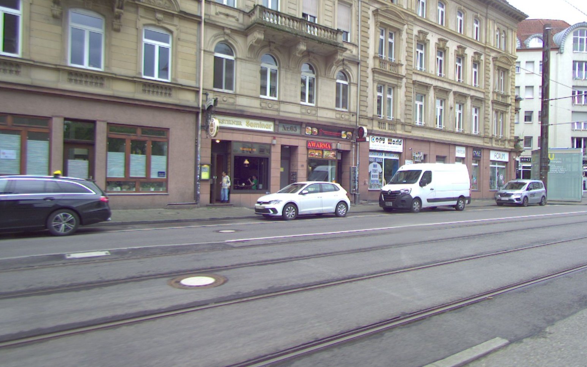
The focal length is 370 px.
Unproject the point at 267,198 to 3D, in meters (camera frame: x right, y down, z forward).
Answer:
(-0.94, 0.54, 13.86)

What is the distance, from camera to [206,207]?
54.4 ft

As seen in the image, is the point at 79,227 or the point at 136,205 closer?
the point at 79,227

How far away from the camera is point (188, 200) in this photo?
1675 cm

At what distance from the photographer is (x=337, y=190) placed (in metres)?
15.4

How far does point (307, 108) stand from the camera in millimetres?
20240

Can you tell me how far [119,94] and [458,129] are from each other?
75.9ft

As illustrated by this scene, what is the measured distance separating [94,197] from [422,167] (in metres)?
14.2

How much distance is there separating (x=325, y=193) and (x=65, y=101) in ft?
33.6

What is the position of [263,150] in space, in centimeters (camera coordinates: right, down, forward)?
(-153, -165, 1967)

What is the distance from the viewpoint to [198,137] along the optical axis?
16.9 meters

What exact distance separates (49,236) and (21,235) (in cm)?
73

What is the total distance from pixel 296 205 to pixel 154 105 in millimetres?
7275

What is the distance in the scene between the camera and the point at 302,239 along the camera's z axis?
8.48 metres

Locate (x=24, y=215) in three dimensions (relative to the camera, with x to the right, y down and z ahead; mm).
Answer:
(-6402, 736, 9329)

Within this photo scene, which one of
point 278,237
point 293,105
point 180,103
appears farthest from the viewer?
point 293,105

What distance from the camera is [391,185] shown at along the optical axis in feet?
59.3

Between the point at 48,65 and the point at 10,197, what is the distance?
22.3 ft

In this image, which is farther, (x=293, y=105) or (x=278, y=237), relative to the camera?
(x=293, y=105)

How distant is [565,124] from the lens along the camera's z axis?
43158 millimetres

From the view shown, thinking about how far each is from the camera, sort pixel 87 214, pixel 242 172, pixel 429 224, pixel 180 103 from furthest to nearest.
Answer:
pixel 242 172 > pixel 180 103 > pixel 429 224 > pixel 87 214

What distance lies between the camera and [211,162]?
1933cm

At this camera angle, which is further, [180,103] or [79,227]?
[180,103]
